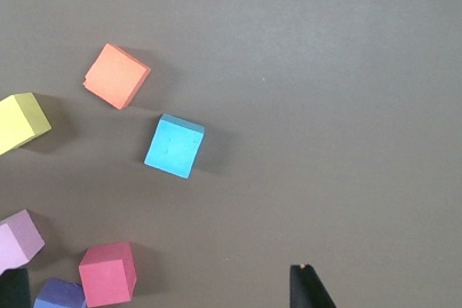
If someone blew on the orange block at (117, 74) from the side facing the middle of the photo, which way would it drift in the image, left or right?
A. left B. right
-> A
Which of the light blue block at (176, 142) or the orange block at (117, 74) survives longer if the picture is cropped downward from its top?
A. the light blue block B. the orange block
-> A
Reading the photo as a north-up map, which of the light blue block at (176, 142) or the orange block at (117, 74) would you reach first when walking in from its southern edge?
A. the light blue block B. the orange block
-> A
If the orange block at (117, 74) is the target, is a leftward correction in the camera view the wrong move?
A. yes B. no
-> B
